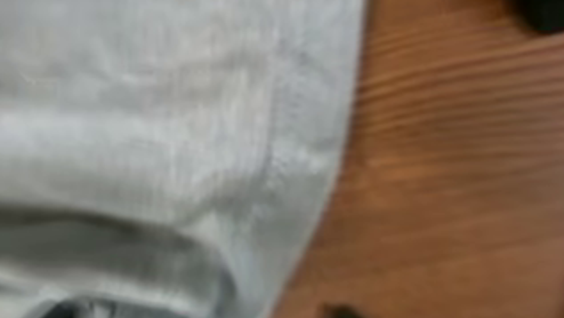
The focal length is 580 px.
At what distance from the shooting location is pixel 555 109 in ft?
0.537

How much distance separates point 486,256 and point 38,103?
140 millimetres

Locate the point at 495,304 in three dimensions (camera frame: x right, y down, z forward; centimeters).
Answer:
(6.2, 4.3, 18.4)

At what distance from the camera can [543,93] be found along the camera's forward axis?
16.2cm

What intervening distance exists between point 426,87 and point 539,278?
0.067 meters

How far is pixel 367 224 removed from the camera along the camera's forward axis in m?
0.177

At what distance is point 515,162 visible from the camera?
0.169 meters

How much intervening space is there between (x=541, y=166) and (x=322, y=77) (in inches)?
2.54

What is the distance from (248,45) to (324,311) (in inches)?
3.43

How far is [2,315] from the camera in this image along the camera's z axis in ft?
0.629

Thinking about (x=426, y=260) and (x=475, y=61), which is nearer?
(x=475, y=61)

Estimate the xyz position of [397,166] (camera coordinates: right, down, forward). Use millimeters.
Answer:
(32, 2, 170)

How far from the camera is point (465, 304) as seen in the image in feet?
0.606

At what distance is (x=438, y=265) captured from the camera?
0.181m

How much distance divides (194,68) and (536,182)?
10.0cm

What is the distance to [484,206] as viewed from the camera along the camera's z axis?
17.4cm

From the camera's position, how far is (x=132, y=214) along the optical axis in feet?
0.582

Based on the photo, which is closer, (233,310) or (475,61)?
(475,61)

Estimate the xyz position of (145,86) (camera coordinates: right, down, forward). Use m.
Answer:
(-0.040, -0.021, 0.164)

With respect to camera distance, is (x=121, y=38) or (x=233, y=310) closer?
(x=121, y=38)

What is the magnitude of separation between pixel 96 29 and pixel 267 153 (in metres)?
0.061
